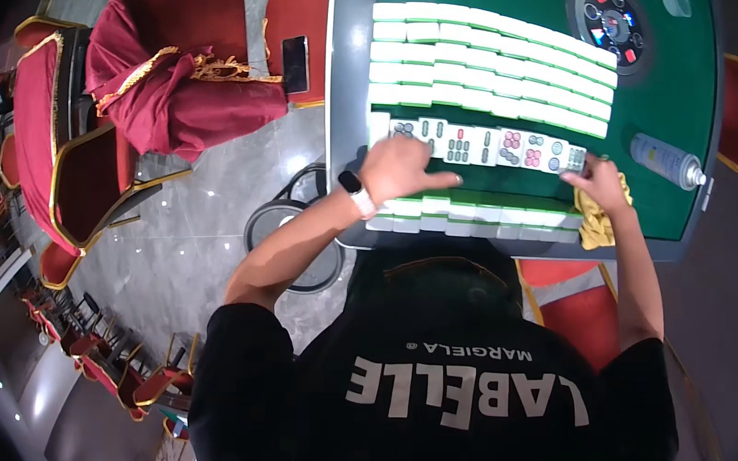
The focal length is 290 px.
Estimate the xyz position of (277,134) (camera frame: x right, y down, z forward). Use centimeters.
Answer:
(-42.6, -43.5, 121.2)

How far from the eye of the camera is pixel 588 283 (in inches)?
55.16

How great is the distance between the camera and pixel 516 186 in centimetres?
45.6

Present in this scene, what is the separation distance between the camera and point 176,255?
1.649 meters

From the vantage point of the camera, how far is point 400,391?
0.630ft

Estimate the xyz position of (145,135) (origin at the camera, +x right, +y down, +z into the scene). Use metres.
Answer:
(-0.423, -0.174, 0.388)

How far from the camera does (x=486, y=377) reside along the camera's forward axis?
0.677 ft

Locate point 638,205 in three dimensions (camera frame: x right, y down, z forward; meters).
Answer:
(0.578, -0.054, 0.406)

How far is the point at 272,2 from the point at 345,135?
22.40 inches

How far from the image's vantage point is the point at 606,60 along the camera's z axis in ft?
0.860

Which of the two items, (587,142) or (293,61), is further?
(293,61)

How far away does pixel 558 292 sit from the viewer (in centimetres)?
155.2

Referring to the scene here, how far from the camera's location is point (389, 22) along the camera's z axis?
0.300 metres

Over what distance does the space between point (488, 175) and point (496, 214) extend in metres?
0.070

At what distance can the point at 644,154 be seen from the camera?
1.070ft

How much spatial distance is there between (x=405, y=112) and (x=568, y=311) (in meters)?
0.864

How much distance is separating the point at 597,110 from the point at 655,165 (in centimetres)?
18.9

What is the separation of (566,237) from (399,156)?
34.3 centimetres

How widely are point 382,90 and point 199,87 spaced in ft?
1.285
